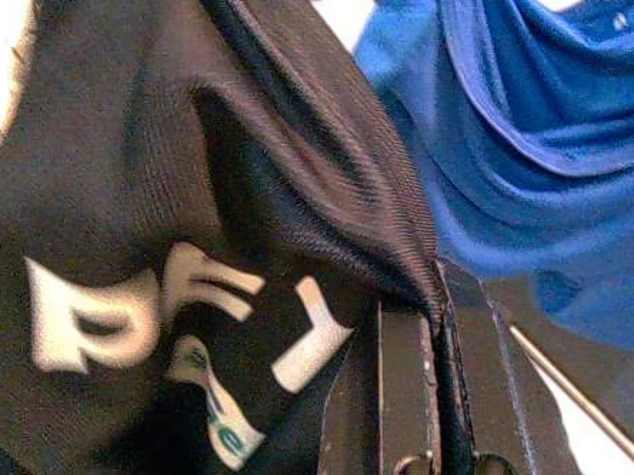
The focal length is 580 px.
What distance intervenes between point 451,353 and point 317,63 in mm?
52

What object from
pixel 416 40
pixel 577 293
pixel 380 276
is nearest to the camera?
pixel 380 276

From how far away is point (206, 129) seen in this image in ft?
0.33

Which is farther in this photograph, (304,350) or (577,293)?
(577,293)

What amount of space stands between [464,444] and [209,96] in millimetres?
67

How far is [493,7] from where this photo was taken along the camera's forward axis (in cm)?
34.0

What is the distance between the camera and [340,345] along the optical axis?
10.0 cm

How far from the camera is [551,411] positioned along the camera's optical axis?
2.76 inches

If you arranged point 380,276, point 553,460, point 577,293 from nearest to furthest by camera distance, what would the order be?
1. point 553,460
2. point 380,276
3. point 577,293

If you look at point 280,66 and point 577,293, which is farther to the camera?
point 577,293

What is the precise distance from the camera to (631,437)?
3.023 ft

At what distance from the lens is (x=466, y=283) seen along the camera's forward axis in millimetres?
92

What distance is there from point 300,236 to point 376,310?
0.054 ft

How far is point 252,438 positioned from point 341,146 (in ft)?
0.25

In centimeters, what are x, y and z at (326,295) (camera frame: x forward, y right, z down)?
(9.8, 0.2, 1.0)

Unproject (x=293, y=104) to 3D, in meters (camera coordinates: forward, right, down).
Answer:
(0.092, -0.003, -0.021)

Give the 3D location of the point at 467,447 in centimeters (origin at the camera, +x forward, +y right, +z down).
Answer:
(6.7, 1.8, 2.4)

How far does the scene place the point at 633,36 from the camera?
0.34 metres

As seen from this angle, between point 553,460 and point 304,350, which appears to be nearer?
point 553,460

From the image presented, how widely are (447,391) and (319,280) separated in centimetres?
3.1

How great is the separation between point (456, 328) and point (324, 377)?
0.03 meters

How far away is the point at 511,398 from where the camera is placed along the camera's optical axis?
0.229 ft

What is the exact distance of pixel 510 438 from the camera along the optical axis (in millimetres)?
65
